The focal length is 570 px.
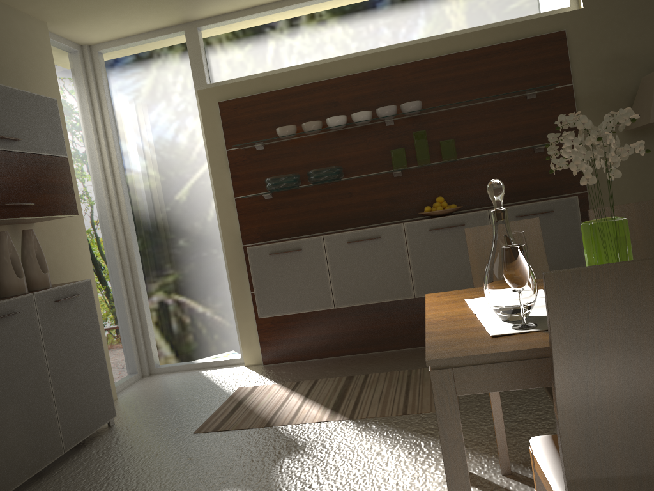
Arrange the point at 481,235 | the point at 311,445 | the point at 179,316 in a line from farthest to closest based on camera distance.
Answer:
the point at 179,316, the point at 311,445, the point at 481,235

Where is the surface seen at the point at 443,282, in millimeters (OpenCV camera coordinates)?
(862, 272, 4189)

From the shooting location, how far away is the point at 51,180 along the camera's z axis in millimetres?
3606

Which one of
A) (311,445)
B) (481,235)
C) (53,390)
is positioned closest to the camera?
(481,235)

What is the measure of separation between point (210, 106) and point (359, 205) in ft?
4.97

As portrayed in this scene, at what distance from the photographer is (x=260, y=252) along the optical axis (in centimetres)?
441

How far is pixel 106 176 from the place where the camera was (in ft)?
16.6

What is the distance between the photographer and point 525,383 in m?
1.42

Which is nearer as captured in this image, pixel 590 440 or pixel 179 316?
pixel 590 440

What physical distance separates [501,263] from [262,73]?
3607 millimetres

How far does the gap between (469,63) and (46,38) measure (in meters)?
3.25

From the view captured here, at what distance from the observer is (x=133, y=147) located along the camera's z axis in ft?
16.6

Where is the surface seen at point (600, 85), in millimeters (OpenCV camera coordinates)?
(2051, -1194, 4245)

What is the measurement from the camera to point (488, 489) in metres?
2.28

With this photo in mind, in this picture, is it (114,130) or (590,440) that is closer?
(590,440)

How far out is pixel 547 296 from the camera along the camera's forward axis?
113 cm

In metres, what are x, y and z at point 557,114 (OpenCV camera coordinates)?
(1.74, -0.99, 4.28)

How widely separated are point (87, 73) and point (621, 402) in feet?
16.5

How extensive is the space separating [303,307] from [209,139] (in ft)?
5.42

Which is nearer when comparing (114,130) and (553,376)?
(553,376)

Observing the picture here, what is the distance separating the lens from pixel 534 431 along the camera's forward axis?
274 cm

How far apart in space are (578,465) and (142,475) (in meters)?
2.43

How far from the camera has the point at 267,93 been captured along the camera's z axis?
15.2 feet
